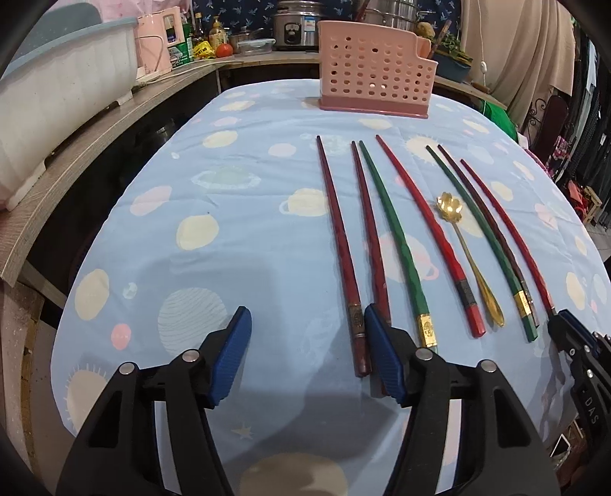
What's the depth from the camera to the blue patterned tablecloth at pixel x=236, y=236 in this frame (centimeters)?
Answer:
About 16.0 cm.
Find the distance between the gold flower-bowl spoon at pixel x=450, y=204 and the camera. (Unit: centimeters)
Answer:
It's 16.9 cm away.
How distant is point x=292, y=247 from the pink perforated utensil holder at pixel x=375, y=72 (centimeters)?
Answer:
Around 29.3 cm, point to point.
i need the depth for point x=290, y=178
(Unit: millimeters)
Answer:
The depth is 200 mm.
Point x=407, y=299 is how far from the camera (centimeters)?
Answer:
I'd estimate 12.8 cm.
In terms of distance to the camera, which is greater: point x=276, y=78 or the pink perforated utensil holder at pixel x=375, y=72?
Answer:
That would be point x=276, y=78.
